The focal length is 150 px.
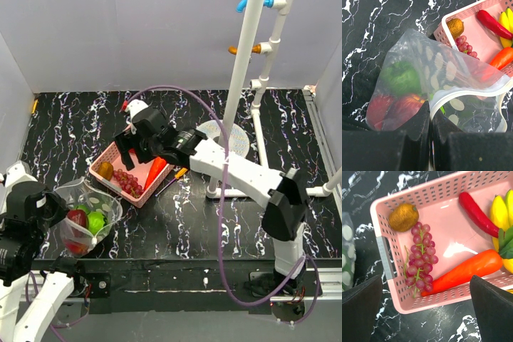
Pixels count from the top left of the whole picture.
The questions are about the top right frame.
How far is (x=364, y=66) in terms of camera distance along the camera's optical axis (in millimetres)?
352

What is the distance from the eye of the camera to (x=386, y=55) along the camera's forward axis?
36.2 cm

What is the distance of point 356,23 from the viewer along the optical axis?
0.349 metres

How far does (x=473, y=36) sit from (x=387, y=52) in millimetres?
249

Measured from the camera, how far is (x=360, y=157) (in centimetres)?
3.0

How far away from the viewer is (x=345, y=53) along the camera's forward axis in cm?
34.1

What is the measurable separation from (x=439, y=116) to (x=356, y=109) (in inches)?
11.57

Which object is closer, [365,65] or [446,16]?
[446,16]

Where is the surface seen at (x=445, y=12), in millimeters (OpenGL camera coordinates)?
(50, 200, -423)

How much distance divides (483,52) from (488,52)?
17 mm

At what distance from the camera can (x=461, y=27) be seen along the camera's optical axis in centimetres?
36.4

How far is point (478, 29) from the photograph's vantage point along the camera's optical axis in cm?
45.2

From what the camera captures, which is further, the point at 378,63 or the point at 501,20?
the point at 501,20

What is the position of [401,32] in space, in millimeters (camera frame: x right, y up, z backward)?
(-62, 131, -382)

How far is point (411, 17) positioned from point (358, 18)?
0.125 meters

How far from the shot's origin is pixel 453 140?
3.4 cm

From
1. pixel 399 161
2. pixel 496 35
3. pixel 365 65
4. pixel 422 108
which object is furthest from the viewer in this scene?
pixel 496 35
